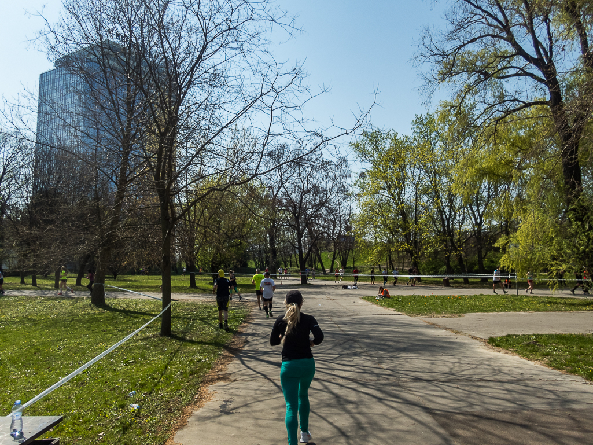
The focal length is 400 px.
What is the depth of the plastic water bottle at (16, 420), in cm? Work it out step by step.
Opposite edges: (16, 400), (18, 440)
Real size ≈ 30.4 cm
Size in the image = √((18 − 16)² + (440 − 400)²) = 40 px
Distance from the camera = focal length × real size / size in the image = 400 × 30.4 / 40 = 304.0 cm
